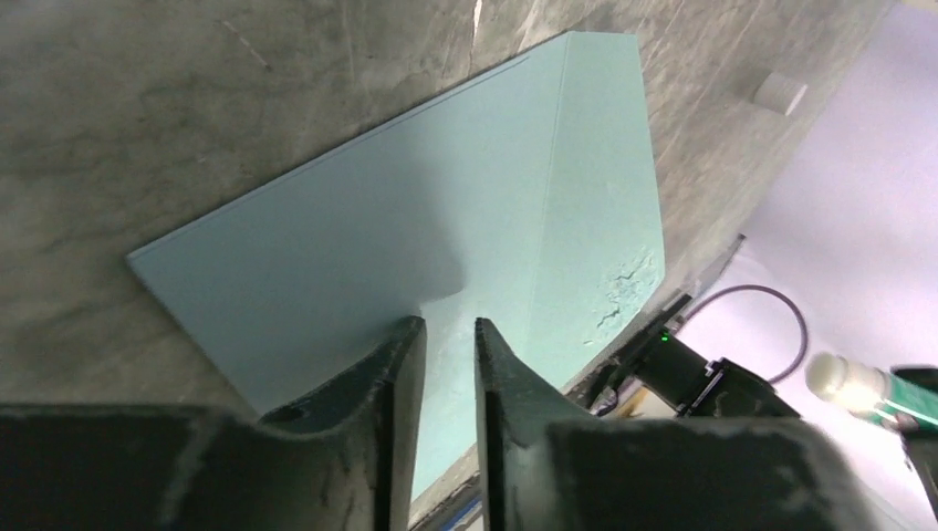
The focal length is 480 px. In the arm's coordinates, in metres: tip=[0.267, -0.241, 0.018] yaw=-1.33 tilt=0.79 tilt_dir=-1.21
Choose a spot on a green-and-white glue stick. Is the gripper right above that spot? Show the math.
Green-and-white glue stick: pixel (881, 398)
Going straight down, the gripper lands at: (429, 308)
Error right in the picture ~ 0.104 m
Error up in the picture ~ -0.033 m
Picture right, in the arm's axes = (cos(yaw), sin(yaw)) = (cos(-1.33), sin(-1.33)) = (0.238, -0.971)
Picture up, in the arm's axes = (-sin(yaw), cos(yaw)) = (0.971, 0.238)
Move = error right * picture right + error up * picture up = 0.104 * (0.238, -0.971) + (-0.033) * (0.971, 0.238) = (-0.007, -0.109) m
Goal = tip + move = (0.267, -0.241) + (-0.007, -0.109) = (0.260, -0.350) m
Distance to move = sqrt((-0.007)**2 + (-0.109)**2) = 0.109 m
Lined up (within 0.02 m)? 0.109 >= 0.02, so no
